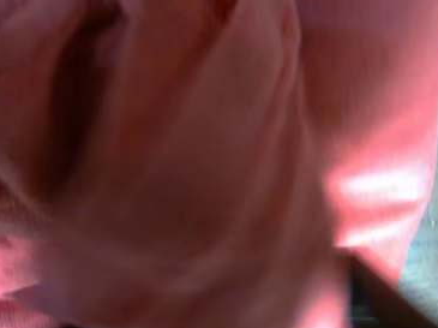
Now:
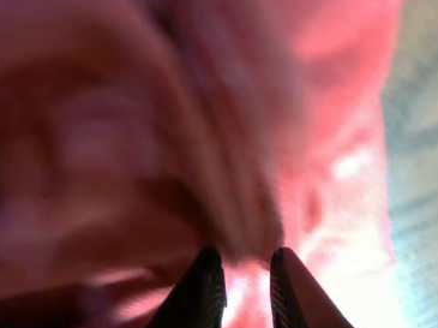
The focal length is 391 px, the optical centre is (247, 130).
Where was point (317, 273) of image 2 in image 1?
[387, 253]
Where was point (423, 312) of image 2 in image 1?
out of view
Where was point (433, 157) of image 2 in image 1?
out of view
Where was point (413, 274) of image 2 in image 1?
out of view
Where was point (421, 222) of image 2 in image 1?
out of view
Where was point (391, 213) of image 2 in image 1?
out of view
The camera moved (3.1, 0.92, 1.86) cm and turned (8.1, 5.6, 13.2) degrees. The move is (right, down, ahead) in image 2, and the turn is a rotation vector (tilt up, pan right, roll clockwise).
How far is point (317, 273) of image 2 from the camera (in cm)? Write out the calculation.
In image 1: (387, 253)
Lens distortion: small
Without the rotation = (387, 253) rotated by (-8.1, -5.6, -13.2) degrees = (382, 279)
Parallax in x = 382 − 317 = 65 px
Pixels from centre = 382 − 247 = 135 px
Depth = (focal length × move right − pixels from centre × move ahead) / parallax = (391 × 3.1 − 135 × 1.86) / 65 = (1212.1 − 251.1) / 65 = 961 / 65 = 14.8 cm
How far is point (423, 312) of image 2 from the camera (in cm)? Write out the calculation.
In image 1: out of view, so can't triangulate
Estimated depth ≈ 16.8 cm
